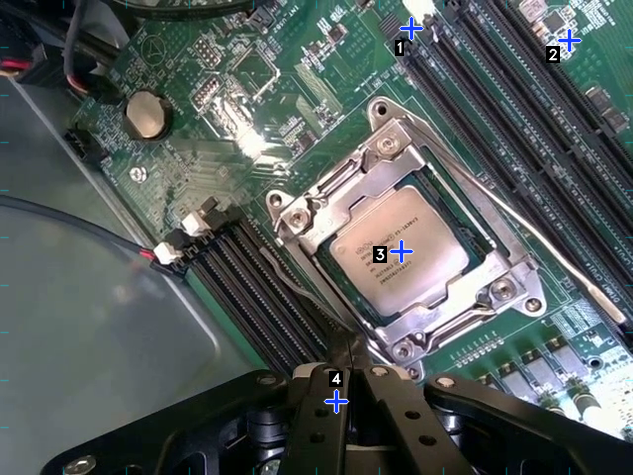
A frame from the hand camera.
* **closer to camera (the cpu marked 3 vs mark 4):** Mark 4.
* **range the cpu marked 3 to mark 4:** 73 millimetres.
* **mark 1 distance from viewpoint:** 130 millimetres.
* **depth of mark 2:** 128 millimetres.
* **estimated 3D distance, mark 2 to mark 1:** 52 millimetres.
